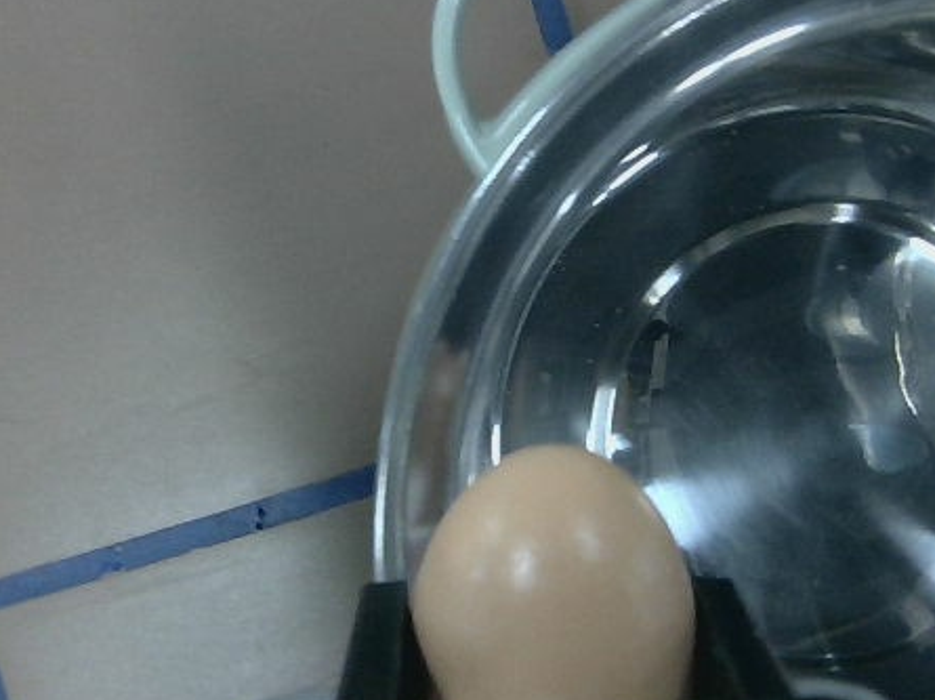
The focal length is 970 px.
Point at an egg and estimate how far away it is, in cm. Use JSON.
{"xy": [551, 600], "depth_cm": 13.7}
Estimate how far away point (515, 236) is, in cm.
20.1
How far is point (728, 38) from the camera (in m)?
0.19
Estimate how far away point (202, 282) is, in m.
0.32
